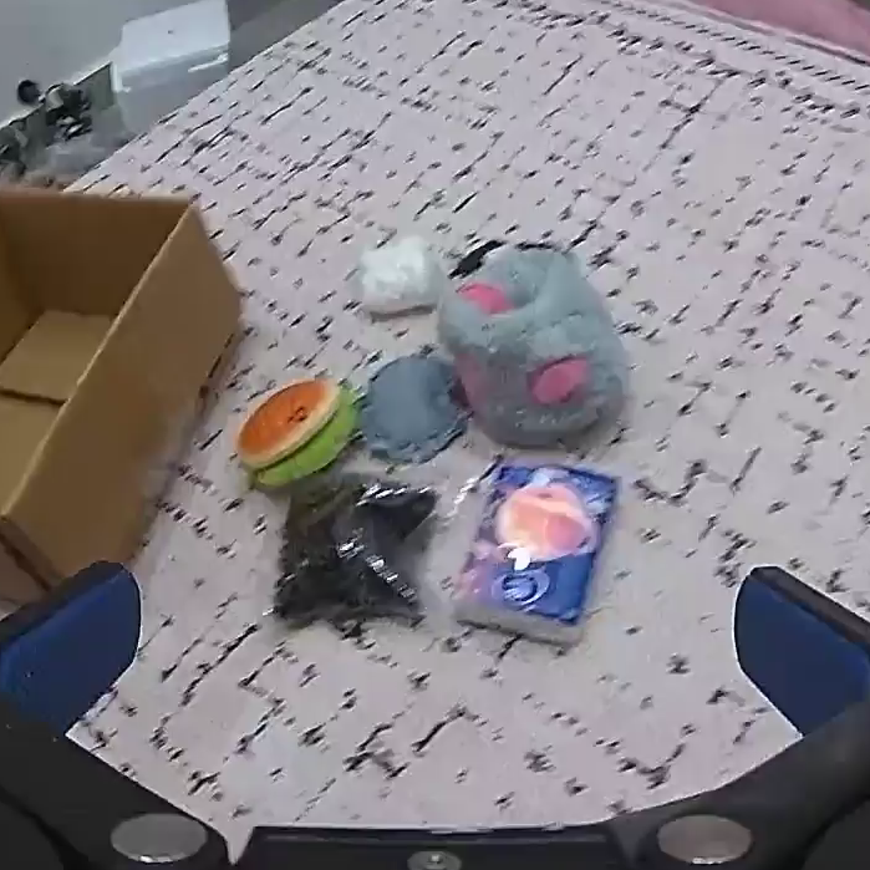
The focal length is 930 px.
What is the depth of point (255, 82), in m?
0.679
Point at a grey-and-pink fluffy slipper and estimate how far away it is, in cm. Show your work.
Pixel: (532, 354)
Opposite edges: (456, 379), (606, 310)
Apparent size = √((606 - 456)² + (379 - 310)²) = 165 px
Physical size ≈ 7.2 cm
Depth = focal length × physical size / apparent size = 930 × 7.2 / 165 = 40.6 cm
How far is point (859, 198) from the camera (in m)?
0.506
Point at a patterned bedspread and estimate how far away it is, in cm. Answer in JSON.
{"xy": [841, 223], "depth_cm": 49.4}
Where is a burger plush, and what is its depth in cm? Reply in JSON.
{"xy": [299, 432], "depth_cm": 41.5}
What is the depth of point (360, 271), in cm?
50.3
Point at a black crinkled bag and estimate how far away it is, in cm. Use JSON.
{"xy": [352, 553], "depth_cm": 36.2}
